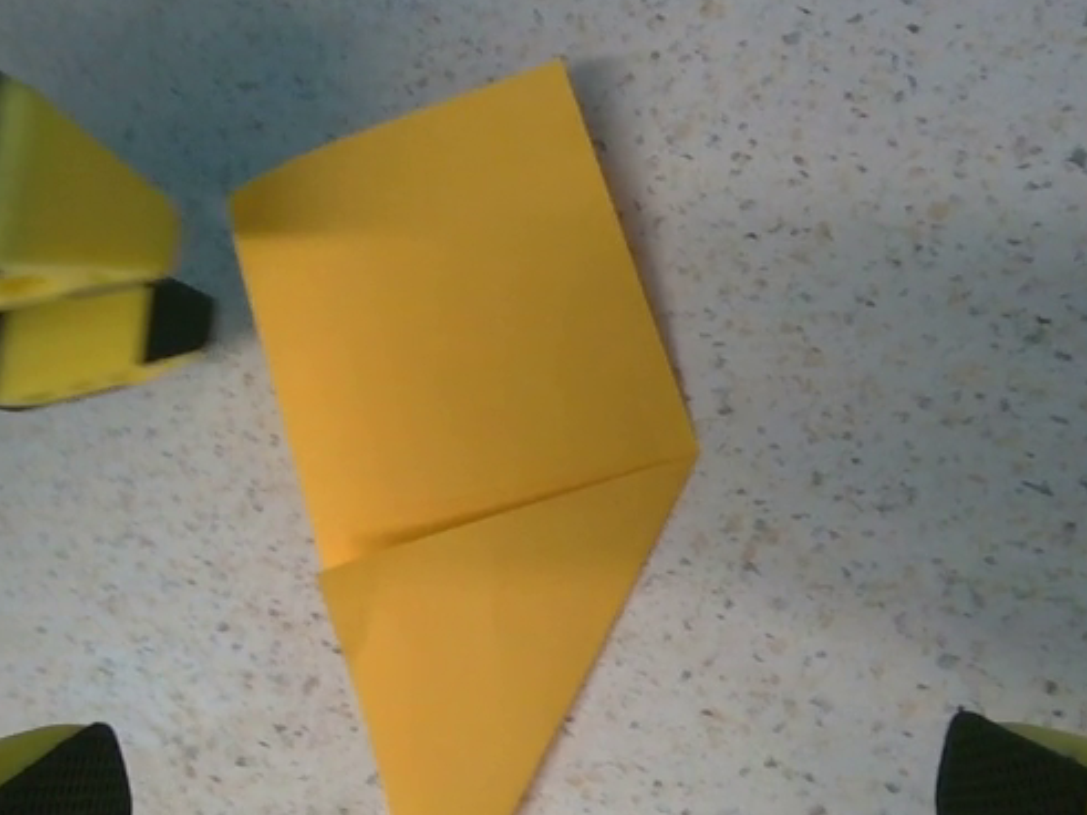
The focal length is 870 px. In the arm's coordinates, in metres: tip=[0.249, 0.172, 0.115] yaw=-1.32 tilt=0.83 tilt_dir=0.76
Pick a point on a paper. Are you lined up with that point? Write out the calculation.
Paper: pixel (454, 417)
Spot straight below the gripper: (769, 713)
Error right in the picture: about -0.072 m
Error up in the picture: about 0.073 m
Picture right, in the arm's axes = (cos(yaw), sin(yaw)) = (cos(-1.32), sin(-1.32)) = (0.248, -0.969)
Picture up, in the arm's axes = (-sin(yaw), cos(yaw)) = (0.969, 0.248)
Move = error right * picture right + error up * picture up = -0.072 * (0.248, -0.969) + 0.073 * (0.969, 0.248) = (0.053, 0.088) m
New position = tip + move = (0.249, 0.172) + (0.053, 0.088) = (0.302, 0.260) m
Distance to move = sqrt(0.053^2 + 0.088^2) = 0.103 m
Lined up (within 0.02 m)? 0.103 >= 0.02, so no
